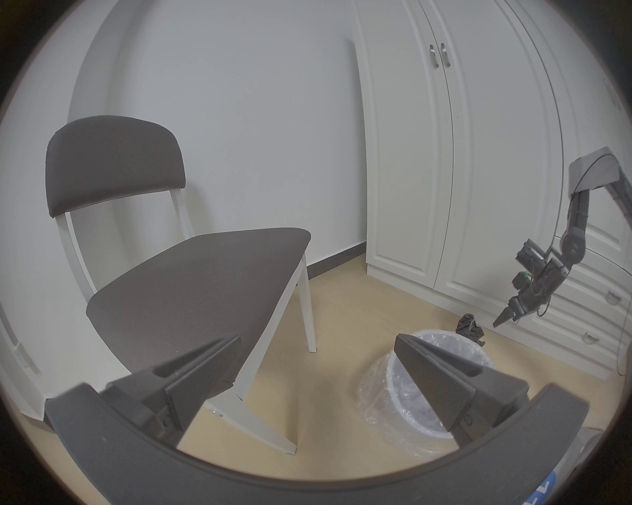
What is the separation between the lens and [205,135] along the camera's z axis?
1.582 ft

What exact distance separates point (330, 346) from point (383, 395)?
0.370m

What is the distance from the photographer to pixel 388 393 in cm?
21.6

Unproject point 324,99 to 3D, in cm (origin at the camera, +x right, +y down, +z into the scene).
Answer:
(4.4, -80.6, 70.1)

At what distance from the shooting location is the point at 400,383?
28.0 centimetres

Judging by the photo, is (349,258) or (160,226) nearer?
(160,226)

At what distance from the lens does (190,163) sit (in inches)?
19.16

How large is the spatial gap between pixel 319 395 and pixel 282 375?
0.136 m

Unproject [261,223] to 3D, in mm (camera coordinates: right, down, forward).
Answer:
(-241, -131, 727)

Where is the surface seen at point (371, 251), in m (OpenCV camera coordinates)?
(0.304, -0.010, 0.908)

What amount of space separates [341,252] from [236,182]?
2.414 ft

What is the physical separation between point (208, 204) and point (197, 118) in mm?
337

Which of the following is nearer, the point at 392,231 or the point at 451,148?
the point at 451,148

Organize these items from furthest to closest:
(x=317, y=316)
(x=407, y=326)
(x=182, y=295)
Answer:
(x=317, y=316)
(x=407, y=326)
(x=182, y=295)

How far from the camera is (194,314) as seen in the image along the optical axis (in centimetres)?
14.0

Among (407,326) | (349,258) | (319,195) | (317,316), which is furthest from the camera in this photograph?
(349,258)

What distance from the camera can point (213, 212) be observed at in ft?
1.941

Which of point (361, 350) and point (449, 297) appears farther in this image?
point (449, 297)

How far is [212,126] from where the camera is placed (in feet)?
1.589

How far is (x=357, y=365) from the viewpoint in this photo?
48.8 cm

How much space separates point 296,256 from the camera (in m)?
0.278

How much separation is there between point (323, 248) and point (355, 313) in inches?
16.78

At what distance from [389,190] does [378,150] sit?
0.191 m
